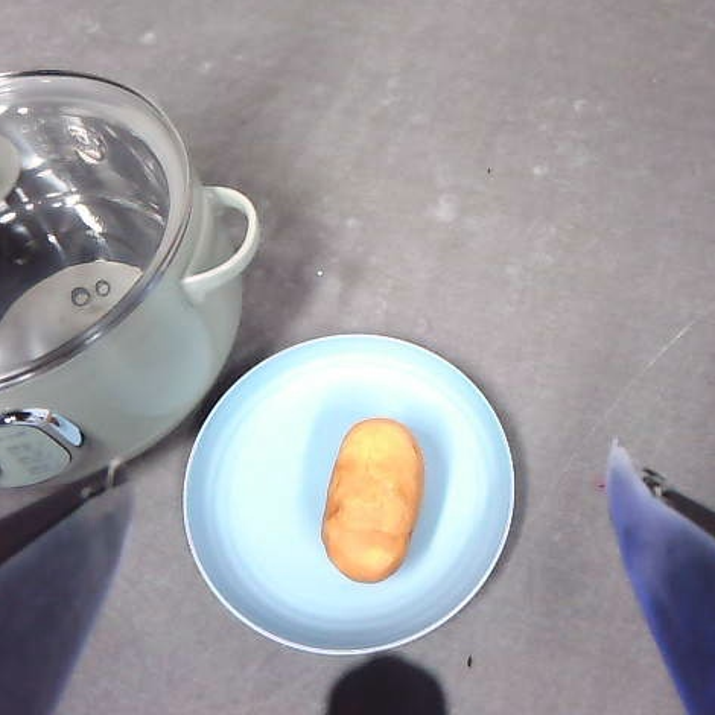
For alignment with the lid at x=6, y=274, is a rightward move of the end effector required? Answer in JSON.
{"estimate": false}
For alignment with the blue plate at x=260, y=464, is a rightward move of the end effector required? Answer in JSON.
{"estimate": false}
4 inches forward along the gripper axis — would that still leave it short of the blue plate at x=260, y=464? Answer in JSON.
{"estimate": true}
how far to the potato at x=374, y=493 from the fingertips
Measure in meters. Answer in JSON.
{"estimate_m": 0.248}
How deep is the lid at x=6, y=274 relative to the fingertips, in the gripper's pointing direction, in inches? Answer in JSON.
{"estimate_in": 14.0}
